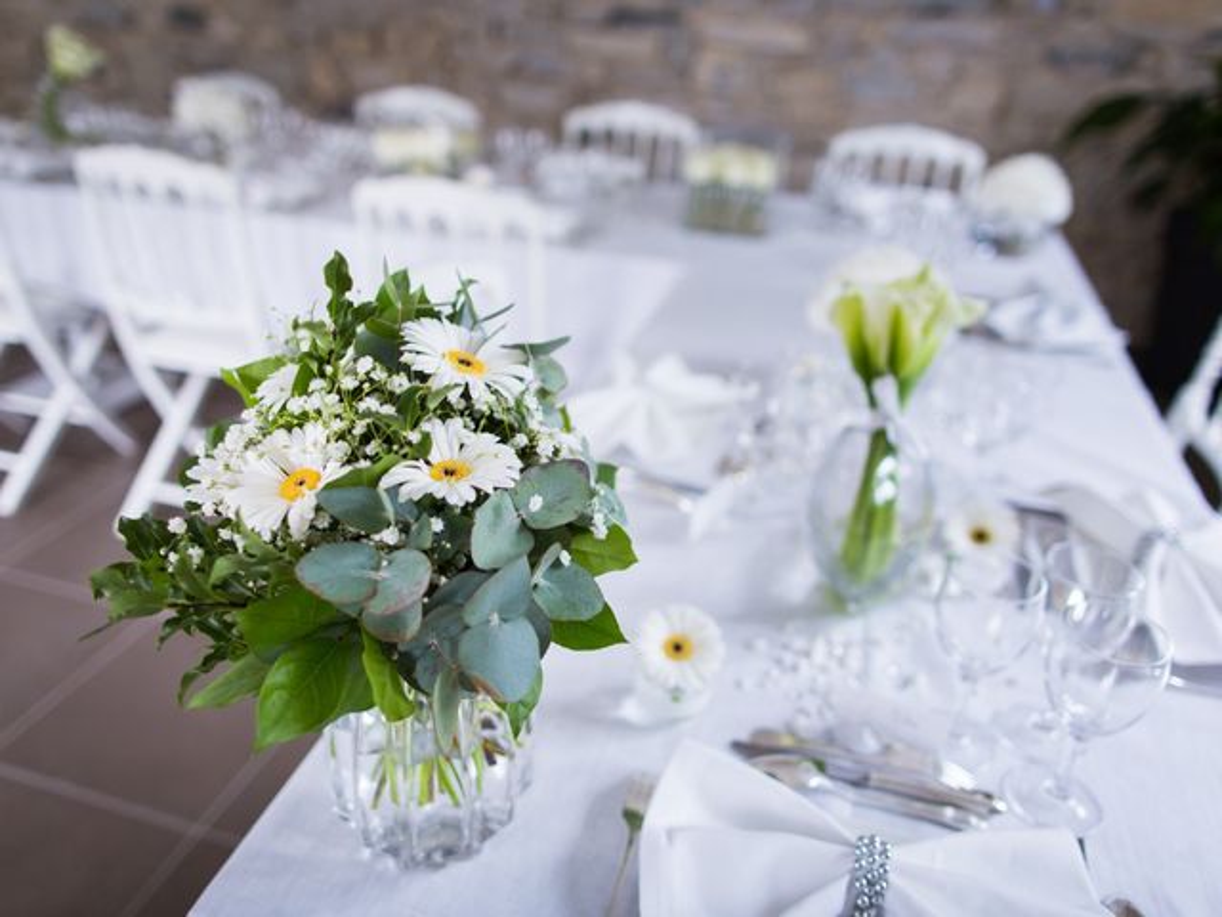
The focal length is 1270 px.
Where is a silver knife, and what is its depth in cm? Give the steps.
Position in the image: (883, 778)
Edges: (732, 744), (1005, 809)
Size in pixels = √((1005 − 732)² + (809 − 744)²) = 281 px
Real size ≈ 17.0 cm
Depth = focal length × real size / size in pixels = 1270 × 17.0 / 281 = 76.8 cm
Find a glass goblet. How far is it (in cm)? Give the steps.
Position in the image: (986, 633)
Edges: (959, 763), (1001, 554)
Size in pixels = √((1001 − 959)² + (763 − 554)²) = 213 px
Real size ≈ 13.8 cm
Depth = focal length × real size / size in pixels = 1270 × 13.8 / 213 = 82.3 cm
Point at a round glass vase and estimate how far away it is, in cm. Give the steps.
Position in the image: (426, 780)
Edges: (333, 786), (527, 774)
Size in pixels = √((527 − 333)² + (786 − 774)²) = 194 px
Real size ≈ 10.8 cm
Depth = focal length × real size / size in pixels = 1270 × 10.8 / 194 = 70.7 cm
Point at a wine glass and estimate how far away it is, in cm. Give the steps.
Position in the image: (1089, 715)
Edges: (1035, 824), (1140, 619)
Size in pixels = √((1140 − 1035)² + (824 − 619)²) = 230 px
Real size ≈ 13.8 cm
Depth = focal length × real size / size in pixels = 1270 × 13.8 / 230 = 76.2 cm
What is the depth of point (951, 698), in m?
0.851
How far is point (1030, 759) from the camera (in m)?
0.800
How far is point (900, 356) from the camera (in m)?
0.883
